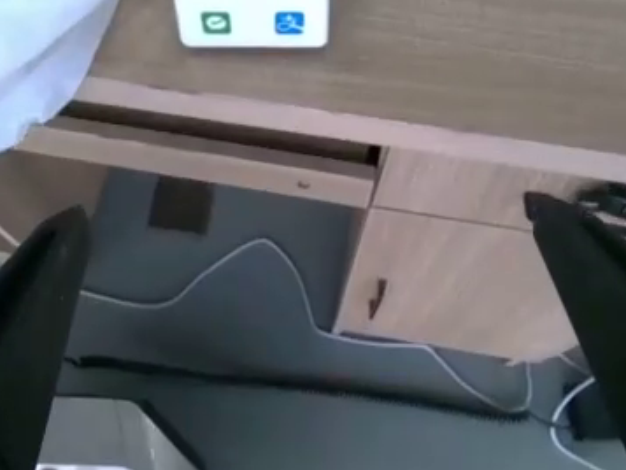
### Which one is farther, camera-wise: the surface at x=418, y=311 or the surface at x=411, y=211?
The surface at x=418, y=311

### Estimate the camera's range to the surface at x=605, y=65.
Around 40.2 centimeters

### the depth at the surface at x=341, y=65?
Around 39.3 centimeters

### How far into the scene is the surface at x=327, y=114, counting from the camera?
Around 38.1 centimeters

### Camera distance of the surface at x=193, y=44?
Around 37.5 centimeters

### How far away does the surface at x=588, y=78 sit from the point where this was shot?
Around 39.7 centimeters

